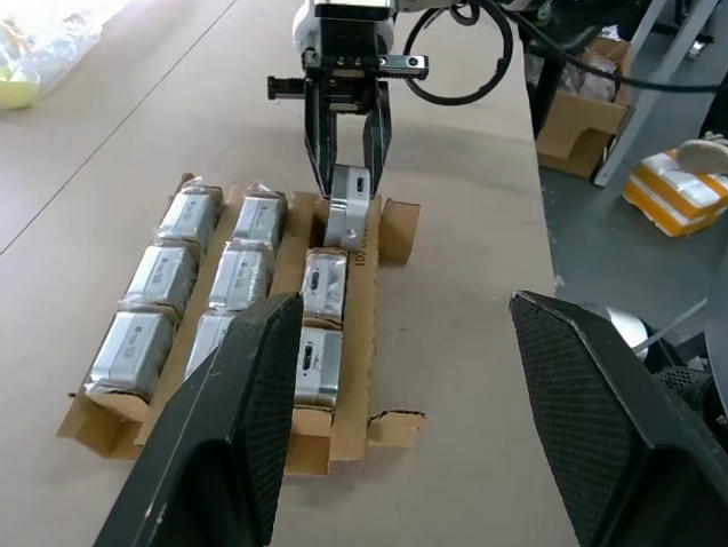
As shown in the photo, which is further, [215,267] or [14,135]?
[14,135]

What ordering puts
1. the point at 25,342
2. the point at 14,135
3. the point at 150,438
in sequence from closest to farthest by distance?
the point at 150,438 < the point at 25,342 < the point at 14,135

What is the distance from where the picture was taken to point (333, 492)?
217 mm

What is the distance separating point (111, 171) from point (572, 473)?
1.287 ft

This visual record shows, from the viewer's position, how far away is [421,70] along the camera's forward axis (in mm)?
287

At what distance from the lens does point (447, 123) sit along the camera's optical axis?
0.437m

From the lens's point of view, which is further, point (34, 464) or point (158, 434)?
point (34, 464)

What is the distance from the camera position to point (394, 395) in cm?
25.2

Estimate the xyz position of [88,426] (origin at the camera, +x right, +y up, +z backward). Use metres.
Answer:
(-0.129, -0.072, -0.210)

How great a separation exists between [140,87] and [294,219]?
27.4cm

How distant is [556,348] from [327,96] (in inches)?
9.73

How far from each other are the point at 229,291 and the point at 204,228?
59 millimetres

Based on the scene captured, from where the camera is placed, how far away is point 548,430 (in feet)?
0.283

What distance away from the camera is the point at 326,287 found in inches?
9.52

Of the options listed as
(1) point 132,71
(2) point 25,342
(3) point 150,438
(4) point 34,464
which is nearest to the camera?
(3) point 150,438

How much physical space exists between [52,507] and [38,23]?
1.385 feet

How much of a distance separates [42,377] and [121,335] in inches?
2.73

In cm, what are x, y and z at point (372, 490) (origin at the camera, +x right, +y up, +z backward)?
(0.4, -10.6, -21.9)

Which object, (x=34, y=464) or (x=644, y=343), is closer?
(x=34, y=464)

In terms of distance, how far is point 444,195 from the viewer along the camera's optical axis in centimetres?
37.0

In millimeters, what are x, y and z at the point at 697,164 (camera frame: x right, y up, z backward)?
(1024, 336, -1368)

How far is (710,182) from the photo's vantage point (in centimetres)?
136.8

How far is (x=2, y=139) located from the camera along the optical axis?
1.241ft
